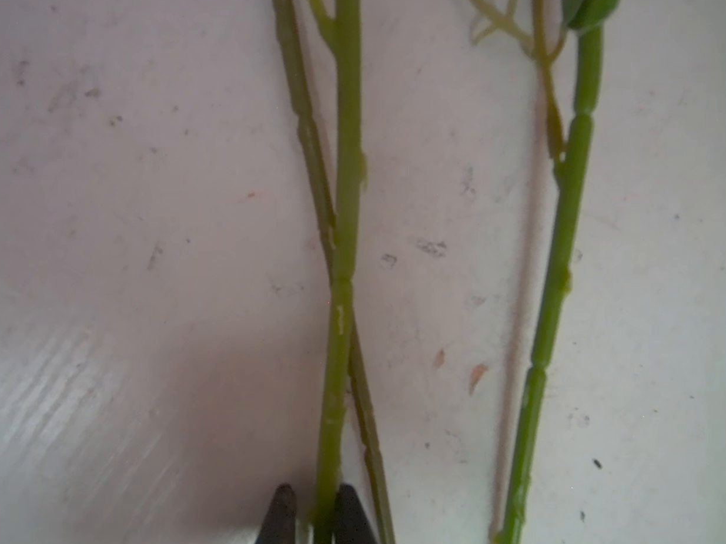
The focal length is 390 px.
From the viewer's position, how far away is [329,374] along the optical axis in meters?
0.093

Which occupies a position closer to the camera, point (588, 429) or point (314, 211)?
point (314, 211)

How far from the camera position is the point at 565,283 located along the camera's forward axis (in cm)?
11.3

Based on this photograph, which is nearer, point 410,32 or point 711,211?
point 410,32

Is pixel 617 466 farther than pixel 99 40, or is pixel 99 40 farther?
pixel 617 466

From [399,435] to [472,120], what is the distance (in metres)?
0.075

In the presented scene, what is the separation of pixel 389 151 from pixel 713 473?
0.149 meters

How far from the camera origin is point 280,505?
0.269ft

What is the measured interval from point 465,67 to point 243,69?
51 millimetres

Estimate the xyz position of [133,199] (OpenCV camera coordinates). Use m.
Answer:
(-0.047, -0.014, 0.075)

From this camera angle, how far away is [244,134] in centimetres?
8.2

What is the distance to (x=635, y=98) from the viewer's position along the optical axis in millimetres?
115

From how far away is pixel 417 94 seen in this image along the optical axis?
0.309ft

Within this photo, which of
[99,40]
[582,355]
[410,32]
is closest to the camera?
[99,40]

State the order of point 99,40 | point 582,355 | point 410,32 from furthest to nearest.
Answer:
point 582,355
point 410,32
point 99,40

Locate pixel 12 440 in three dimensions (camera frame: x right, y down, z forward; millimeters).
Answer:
(-72, 32, 72)

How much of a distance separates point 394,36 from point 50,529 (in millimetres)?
126

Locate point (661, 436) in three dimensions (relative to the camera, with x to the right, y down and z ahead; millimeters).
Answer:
(91, 48, 134)

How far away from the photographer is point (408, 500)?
0.346ft

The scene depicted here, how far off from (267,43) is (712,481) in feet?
0.605

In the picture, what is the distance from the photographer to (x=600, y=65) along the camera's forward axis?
0.361ft

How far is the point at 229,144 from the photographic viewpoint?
8.1cm

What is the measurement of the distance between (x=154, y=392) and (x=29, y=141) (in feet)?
0.171
